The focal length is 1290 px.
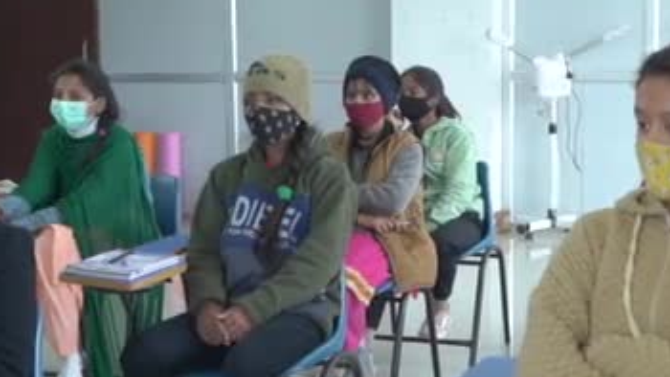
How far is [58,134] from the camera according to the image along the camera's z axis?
13.7 ft

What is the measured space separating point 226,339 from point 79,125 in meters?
1.31

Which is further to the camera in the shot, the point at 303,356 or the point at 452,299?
the point at 452,299

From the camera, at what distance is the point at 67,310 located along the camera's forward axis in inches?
164

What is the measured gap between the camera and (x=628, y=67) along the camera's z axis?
7.87m

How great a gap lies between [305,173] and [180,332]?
50 cm

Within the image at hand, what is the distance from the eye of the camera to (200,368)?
309cm

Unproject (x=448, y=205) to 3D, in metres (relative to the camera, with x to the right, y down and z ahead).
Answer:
(0.41, 0.06, 4.64)

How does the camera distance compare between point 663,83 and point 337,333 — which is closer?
point 663,83

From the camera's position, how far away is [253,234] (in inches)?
127

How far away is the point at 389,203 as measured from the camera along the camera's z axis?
3.93m

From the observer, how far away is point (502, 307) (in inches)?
208

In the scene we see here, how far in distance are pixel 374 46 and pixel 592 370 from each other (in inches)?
255

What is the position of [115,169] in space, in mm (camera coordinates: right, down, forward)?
(-677, -59, 4037)

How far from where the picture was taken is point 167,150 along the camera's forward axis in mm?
8685

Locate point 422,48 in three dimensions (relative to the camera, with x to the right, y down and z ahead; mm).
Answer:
(533, -855, 7921)

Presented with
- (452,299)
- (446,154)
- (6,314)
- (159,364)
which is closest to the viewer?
(6,314)

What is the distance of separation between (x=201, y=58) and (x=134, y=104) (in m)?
0.61

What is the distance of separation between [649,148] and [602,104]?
602 centimetres

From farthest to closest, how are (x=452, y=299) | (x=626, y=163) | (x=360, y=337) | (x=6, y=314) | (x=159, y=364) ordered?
(x=626, y=163), (x=452, y=299), (x=360, y=337), (x=159, y=364), (x=6, y=314)

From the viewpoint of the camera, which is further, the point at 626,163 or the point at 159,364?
the point at 626,163

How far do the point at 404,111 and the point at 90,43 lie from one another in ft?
11.9

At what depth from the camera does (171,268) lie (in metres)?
3.20
